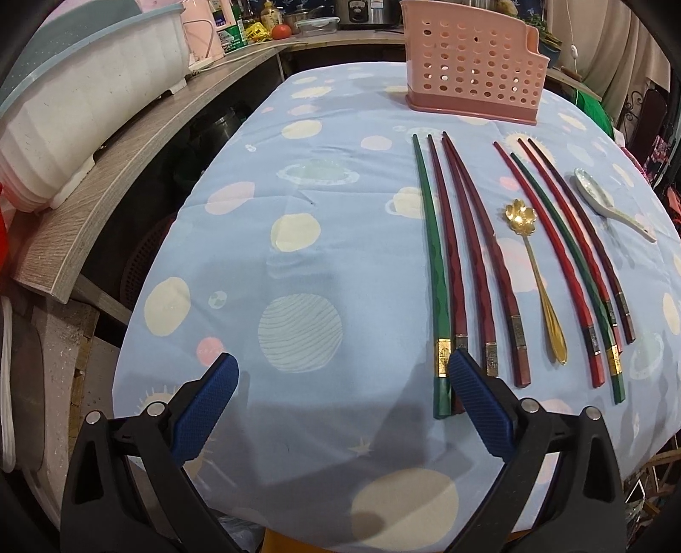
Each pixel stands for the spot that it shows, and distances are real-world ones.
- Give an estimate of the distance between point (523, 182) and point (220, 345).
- 26.1 cm
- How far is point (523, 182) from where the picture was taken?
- 17.6 cm
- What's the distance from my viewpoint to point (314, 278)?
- 15.4 cm
